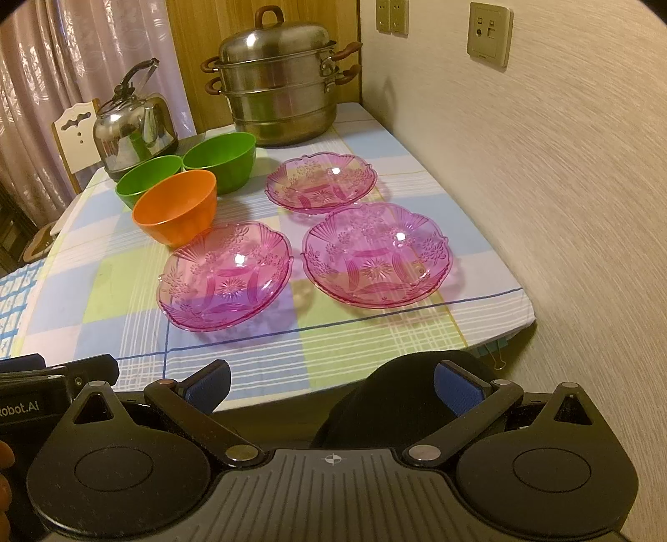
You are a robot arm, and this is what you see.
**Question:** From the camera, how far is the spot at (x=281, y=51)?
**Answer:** 478 mm.

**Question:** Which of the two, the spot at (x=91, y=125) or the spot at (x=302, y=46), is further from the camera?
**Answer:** The spot at (x=91, y=125).

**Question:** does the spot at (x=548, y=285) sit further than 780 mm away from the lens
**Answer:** No.

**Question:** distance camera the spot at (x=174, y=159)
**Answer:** 543 mm.

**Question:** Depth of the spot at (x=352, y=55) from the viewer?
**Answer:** 710 mm.

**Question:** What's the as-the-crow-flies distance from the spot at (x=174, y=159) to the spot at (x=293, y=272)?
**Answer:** 394 mm.

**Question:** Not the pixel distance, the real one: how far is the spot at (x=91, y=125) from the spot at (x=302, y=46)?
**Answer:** 1495 mm.

